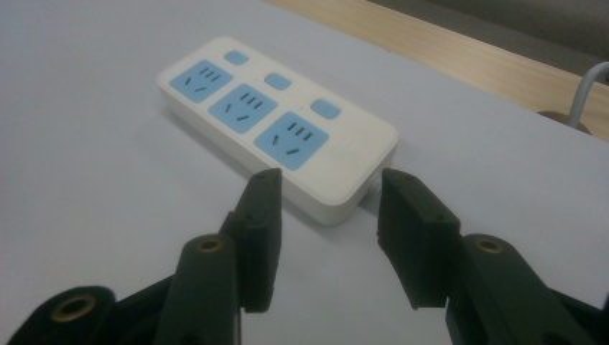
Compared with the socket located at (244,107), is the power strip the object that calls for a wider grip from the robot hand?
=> Yes.
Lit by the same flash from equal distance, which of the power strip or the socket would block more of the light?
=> The power strip.
